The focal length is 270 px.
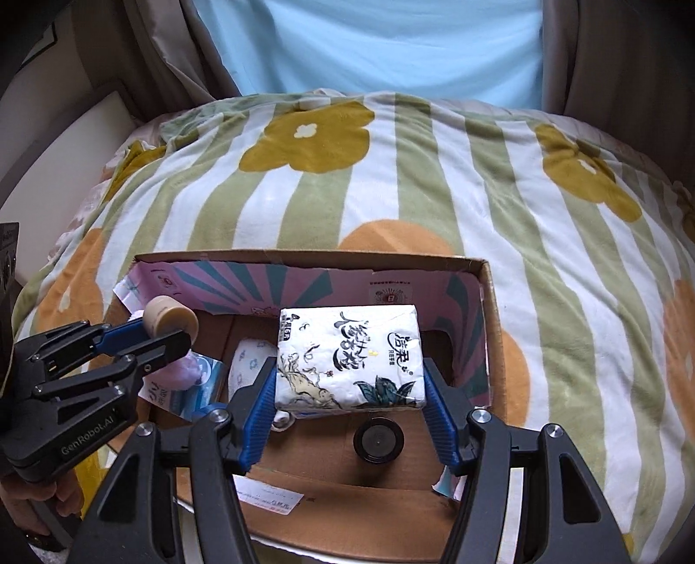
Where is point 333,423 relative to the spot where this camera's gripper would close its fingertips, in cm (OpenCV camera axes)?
(-1.2, 6.8, 7.2)

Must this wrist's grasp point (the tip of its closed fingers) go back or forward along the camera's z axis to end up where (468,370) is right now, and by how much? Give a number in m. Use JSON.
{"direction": "forward", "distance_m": 0.026}

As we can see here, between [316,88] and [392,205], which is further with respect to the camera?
[316,88]

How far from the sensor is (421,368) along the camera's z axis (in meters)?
0.102

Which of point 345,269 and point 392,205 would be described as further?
point 392,205

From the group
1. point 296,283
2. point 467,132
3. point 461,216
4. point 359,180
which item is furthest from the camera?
point 467,132

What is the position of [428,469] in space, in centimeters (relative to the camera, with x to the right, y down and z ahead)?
(6.3, 13.5, 16.8)

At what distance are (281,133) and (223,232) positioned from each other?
10.77 inches

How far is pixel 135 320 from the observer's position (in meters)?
0.141

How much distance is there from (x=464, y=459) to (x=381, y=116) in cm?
53.9

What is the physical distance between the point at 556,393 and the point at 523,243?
193 mm

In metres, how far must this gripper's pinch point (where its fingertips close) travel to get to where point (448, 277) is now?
0.085

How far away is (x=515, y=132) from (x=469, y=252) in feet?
1.166

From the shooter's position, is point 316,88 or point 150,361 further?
point 316,88

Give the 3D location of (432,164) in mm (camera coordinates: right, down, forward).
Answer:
(129, -200, 354)

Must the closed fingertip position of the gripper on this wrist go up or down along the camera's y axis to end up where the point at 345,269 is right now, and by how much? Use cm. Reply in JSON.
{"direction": "up", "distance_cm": 5.3}

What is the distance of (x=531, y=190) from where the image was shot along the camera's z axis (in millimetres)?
318

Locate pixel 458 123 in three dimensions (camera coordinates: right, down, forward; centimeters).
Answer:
(21.9, -34.1, 41.1)

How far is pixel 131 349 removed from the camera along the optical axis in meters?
0.111

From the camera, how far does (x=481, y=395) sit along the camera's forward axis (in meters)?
0.122

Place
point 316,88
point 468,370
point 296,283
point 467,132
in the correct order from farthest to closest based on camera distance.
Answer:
1. point 316,88
2. point 467,132
3. point 296,283
4. point 468,370

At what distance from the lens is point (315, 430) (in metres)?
0.200

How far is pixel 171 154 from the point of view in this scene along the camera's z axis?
418mm

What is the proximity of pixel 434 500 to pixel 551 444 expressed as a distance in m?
0.117

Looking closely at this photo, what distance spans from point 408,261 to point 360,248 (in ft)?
0.410

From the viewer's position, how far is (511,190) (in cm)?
33.3

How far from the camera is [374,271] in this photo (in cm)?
16.5
